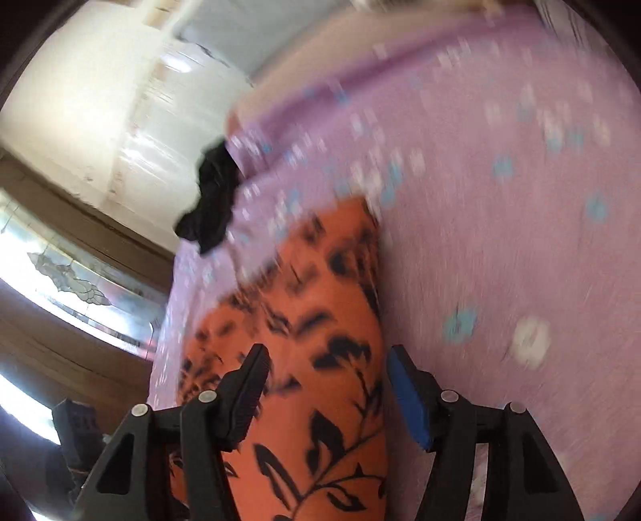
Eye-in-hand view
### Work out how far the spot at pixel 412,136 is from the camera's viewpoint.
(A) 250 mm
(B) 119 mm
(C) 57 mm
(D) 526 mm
A

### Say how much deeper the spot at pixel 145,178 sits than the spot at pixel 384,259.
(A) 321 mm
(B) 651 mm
B

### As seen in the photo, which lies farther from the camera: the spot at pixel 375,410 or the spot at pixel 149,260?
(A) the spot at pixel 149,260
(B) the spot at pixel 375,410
A

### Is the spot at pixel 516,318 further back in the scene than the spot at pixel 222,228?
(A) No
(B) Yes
A

